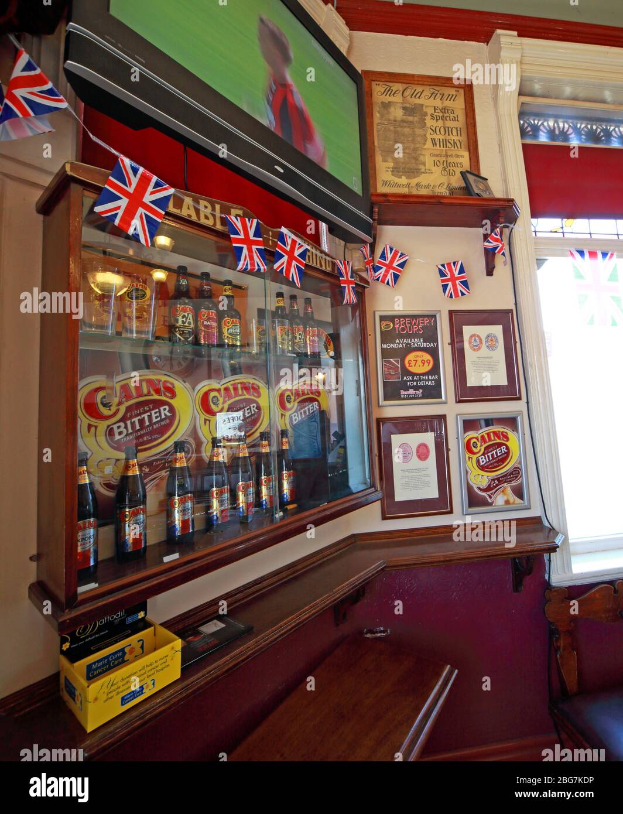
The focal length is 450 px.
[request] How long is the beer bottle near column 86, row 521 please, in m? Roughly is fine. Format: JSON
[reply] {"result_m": 0.23}
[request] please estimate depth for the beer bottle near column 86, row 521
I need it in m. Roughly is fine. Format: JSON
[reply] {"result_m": 0.86}
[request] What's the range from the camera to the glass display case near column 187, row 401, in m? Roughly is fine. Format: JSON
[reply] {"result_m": 1.12}
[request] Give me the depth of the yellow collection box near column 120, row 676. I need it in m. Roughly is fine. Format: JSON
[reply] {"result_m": 0.78}
